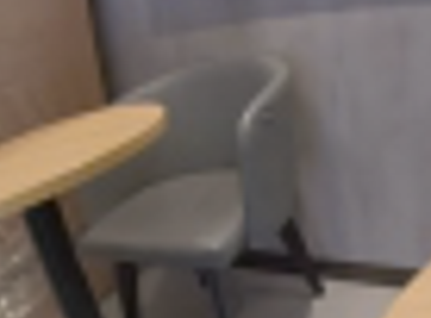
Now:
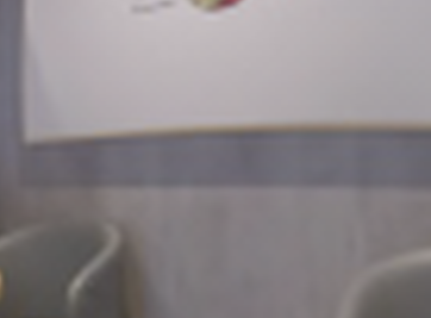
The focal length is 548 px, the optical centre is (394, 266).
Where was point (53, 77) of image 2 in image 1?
out of view
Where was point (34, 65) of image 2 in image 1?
out of view
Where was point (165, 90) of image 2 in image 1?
out of view
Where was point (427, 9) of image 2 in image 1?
out of view
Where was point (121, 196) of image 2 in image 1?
[282, 27]
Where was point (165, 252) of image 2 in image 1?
[337, 83]
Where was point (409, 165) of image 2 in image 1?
out of view
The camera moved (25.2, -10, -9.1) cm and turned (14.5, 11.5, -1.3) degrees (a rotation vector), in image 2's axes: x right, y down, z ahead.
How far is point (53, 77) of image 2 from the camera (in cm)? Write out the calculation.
Match in image 1: out of view, so can't triangulate
Estimated depth ≈ 145.4 cm
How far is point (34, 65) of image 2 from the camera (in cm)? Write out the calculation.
Match in image 1: out of view, so can't triangulate
Estimated depth ≈ 145.2 cm
